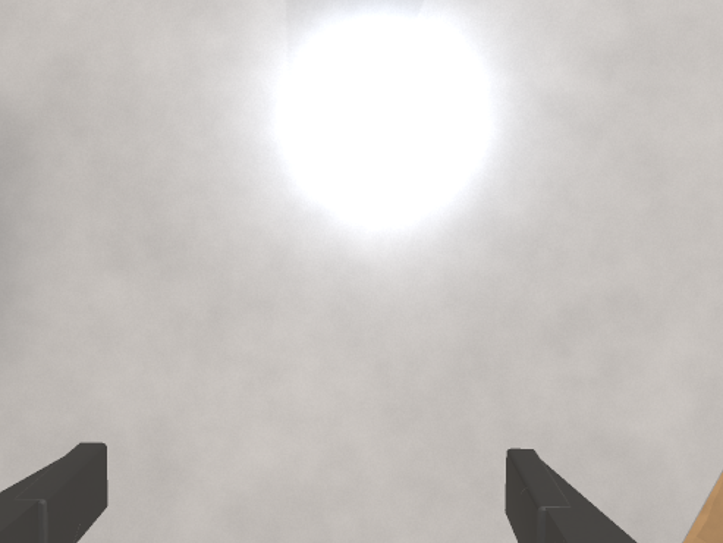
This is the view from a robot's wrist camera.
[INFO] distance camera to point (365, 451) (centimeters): 30.6
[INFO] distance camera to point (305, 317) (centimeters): 30.0
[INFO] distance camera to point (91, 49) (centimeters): 28.9
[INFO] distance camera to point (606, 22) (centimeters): 29.3
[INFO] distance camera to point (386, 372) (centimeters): 30.3
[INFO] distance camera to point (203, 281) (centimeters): 29.8
